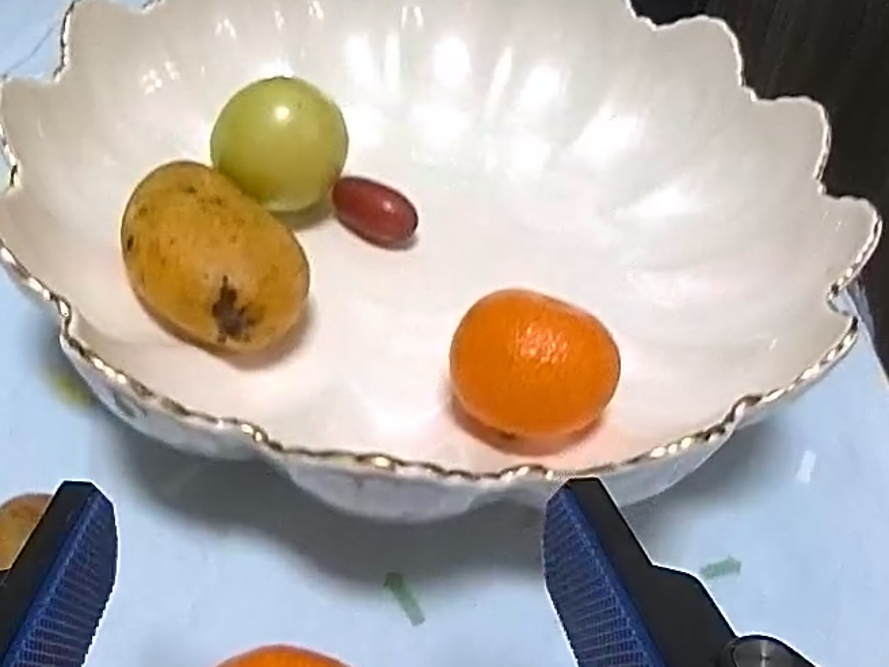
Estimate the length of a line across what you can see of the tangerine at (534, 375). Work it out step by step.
Real size ~ 4.6 cm
Edges: (452, 339), (607, 407)
Size in pixels = sqrt((607 - 452)**2 + (407 - 339)**2) = 169 px
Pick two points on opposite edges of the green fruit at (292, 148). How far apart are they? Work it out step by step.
Real size ~ 4.6 cm
Edges: (224, 106), (339, 178)
Size in pixels = sqrt((339 - 224)**2 + (178 - 106)**2) = 136 px
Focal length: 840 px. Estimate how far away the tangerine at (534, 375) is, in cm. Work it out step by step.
Depth = focal length * real size / size in pixels = 840 * 4.6 / 169 = 22.9 cm
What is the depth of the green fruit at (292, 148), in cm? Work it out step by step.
Depth = focal length * real size / size in pixels = 840 * 4.6 / 136 = 28.4 cm
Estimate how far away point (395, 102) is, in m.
0.35
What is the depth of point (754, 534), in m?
0.21
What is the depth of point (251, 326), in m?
0.23
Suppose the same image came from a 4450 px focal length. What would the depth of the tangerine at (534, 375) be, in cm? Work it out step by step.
Depth = focal length * real size / size in pixels = 4450 * 4.6 / 169 = 121.1 cm
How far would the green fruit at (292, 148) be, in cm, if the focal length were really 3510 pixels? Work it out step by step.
Depth = focal length * real size / size in pixels = 3510 * 4.6 / 136 = 118.7 cm
